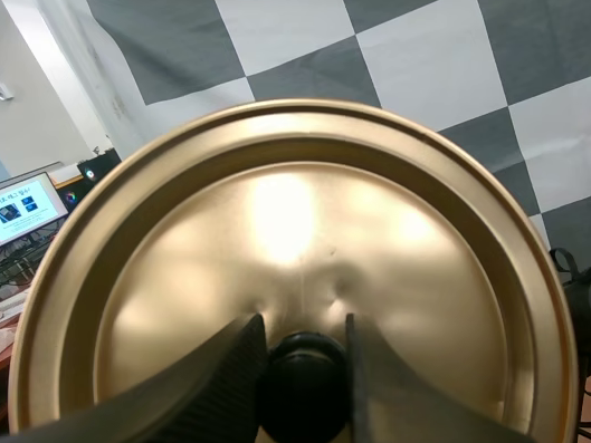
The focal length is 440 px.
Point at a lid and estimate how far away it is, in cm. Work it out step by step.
Location: (306, 213)
Edges: (47, 255), (562, 296)
Size in pixels = √((562 - 47)² + (296 - 255)²) = 517 px
Actual size ≈ 16.6 cm
Distance = focal length × actual size / size in pixels = 440 × 16.6 / 517 = 14.1 cm
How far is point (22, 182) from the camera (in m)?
3.380
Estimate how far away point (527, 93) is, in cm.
56.1
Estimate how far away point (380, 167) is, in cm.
15.1
